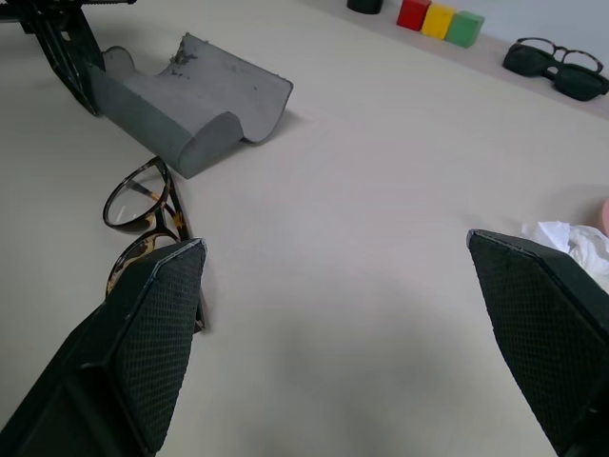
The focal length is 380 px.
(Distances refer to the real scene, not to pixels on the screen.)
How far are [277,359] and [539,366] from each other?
118mm

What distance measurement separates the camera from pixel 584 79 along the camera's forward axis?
1.587ft

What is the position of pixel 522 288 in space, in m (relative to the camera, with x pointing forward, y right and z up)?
(0.076, 0.045, -0.013)

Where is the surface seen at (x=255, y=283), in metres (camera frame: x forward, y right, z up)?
(0.202, -0.024, -0.030)

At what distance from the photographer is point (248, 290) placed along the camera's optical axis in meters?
0.198

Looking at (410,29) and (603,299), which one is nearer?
(603,299)

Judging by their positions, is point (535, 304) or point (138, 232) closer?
point (535, 304)

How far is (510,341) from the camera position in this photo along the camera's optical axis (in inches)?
3.17

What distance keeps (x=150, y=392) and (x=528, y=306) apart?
0.074m

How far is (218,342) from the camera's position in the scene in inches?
6.85

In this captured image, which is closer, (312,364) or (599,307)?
(599,307)

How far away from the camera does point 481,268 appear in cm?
9.4

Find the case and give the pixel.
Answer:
(194, 109)

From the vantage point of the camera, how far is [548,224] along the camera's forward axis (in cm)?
22.4

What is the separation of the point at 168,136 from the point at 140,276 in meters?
0.201

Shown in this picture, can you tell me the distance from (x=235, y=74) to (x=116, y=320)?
11.62 inches

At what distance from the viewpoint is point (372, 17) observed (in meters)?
0.630

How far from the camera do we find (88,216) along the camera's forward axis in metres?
0.222
